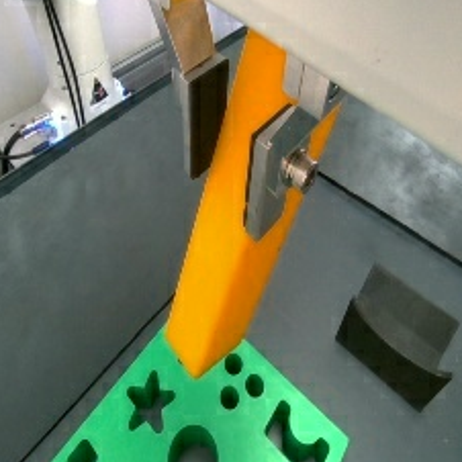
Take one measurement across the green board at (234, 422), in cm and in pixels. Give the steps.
True size ≈ 27.2 cm
Endpoints: (84, 422), (330, 422)
Apparent size = 330 - 84 = 246 px
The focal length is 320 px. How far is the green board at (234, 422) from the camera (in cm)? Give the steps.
Depth = focal length × true size / apparent size = 320 × 27.2 / 246 = 35.4 cm
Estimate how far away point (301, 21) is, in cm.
7.0
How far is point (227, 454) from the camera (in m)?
0.34
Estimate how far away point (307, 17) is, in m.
0.07
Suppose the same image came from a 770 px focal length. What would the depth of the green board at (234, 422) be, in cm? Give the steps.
Depth = focal length × true size / apparent size = 770 × 27.2 / 246 = 85.1 cm
